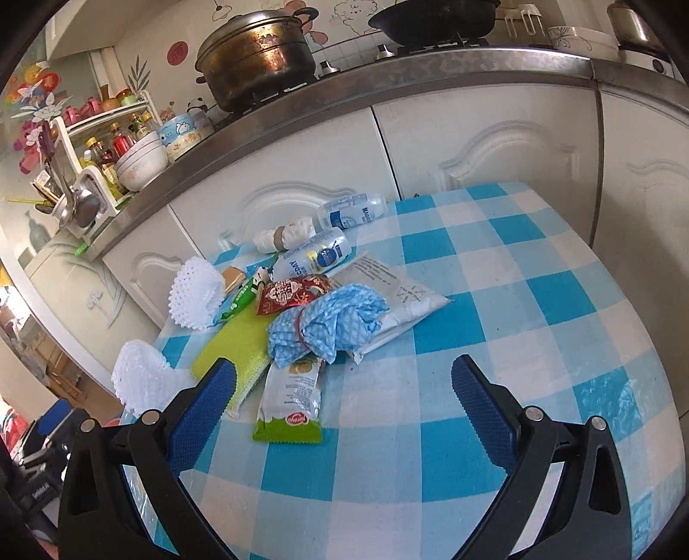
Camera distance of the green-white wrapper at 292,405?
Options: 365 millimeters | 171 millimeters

171 millimeters

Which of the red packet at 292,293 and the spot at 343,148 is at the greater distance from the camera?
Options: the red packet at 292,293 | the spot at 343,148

the spot at 343,148

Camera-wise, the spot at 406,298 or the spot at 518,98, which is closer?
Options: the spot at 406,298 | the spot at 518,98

the spot at 406,298

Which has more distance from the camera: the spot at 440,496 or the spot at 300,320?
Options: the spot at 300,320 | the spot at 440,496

the spot at 300,320

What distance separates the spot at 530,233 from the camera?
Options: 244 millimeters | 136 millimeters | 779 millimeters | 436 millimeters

244 millimeters

